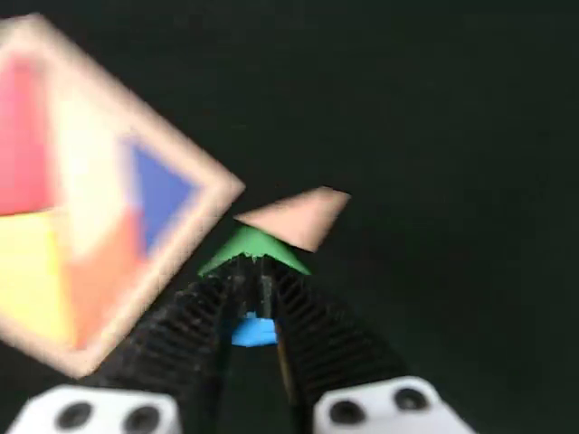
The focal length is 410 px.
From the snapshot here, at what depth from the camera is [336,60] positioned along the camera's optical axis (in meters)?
0.200

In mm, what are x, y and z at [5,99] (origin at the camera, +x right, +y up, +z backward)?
(-131, 53, -182)

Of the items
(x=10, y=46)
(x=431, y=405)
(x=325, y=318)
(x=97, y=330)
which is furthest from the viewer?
(x=97, y=330)

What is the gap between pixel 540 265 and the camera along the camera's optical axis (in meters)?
0.238

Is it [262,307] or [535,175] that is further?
[535,175]

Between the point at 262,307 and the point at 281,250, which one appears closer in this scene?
the point at 262,307

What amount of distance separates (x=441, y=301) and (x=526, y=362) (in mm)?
71

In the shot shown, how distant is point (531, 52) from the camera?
21.4 cm

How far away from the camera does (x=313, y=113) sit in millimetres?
204

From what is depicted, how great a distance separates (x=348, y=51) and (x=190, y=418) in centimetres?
17.7

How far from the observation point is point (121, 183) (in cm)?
19.7

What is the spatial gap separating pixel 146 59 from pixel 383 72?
4.47 inches

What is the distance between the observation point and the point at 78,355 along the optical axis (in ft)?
0.677

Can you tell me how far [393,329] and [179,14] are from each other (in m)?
0.195

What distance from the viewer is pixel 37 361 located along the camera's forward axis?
20.6 centimetres

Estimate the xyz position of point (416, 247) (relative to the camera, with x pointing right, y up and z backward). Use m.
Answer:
(0.065, -0.016, -0.225)

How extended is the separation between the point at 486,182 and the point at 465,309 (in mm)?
74

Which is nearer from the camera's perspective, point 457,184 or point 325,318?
point 325,318

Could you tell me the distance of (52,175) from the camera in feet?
0.629

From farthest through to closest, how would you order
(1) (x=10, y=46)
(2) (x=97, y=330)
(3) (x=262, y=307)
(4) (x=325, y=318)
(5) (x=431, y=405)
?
(2) (x=97, y=330), (1) (x=10, y=46), (3) (x=262, y=307), (4) (x=325, y=318), (5) (x=431, y=405)

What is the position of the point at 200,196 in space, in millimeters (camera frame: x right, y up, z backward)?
(-49, 10, -203)

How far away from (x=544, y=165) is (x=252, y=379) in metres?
0.199

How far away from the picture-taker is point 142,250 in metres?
0.203
